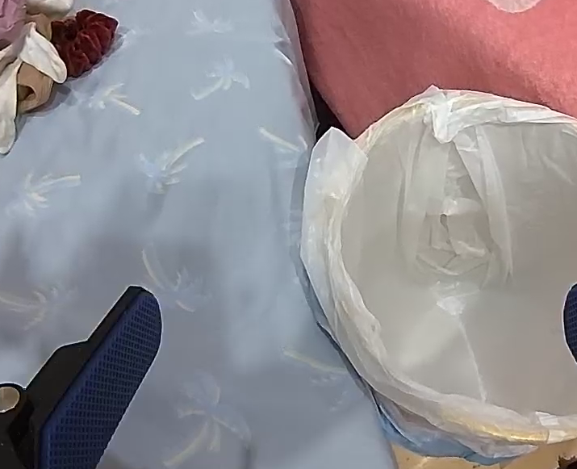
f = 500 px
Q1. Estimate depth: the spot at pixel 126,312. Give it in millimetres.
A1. Depth: 102 millimetres.

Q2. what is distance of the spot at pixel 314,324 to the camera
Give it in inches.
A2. Approximately 10.6 inches.

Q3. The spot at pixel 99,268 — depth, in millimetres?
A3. Looks like 286 millimetres.

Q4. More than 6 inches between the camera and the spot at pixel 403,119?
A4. Yep.

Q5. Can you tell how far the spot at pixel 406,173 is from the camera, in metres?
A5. Close to 0.368 metres.

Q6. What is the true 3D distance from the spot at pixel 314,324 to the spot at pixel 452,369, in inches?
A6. ~10.5 inches

